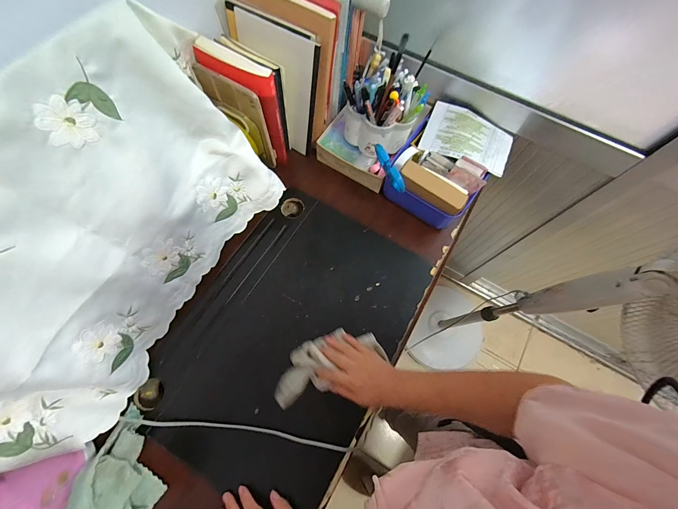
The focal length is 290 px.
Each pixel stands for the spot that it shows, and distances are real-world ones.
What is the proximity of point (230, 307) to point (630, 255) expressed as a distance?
1.072 metres

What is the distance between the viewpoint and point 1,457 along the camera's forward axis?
42.3cm

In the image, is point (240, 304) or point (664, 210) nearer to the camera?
point (240, 304)

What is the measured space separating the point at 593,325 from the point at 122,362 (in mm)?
1598

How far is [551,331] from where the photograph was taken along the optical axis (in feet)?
4.404

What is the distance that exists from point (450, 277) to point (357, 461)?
849mm

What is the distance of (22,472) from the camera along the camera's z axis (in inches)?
17.97

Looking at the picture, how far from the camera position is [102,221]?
0.425 meters

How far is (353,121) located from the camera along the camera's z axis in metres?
0.607

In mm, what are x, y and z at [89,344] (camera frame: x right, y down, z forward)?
(-384, 139, 448)

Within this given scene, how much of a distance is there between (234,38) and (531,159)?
0.707m

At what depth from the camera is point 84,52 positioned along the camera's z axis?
36.0 cm

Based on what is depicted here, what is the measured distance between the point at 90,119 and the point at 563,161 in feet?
2.889

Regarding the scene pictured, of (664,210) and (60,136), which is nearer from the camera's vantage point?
(60,136)

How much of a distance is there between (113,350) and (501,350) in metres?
1.560

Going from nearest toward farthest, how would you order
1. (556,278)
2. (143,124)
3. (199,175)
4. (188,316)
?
(143,124)
(199,175)
(188,316)
(556,278)

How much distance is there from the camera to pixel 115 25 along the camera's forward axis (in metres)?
0.371

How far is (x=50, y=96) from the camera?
349 millimetres

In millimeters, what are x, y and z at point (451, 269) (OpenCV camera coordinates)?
(513, 69, 1340)

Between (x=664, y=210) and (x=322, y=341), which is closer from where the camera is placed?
(x=322, y=341)

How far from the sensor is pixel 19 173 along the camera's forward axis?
1.151ft

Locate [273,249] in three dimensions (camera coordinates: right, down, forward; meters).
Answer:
(-0.143, -0.011, 0.634)

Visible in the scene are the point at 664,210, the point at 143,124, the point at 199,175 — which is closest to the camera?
the point at 143,124
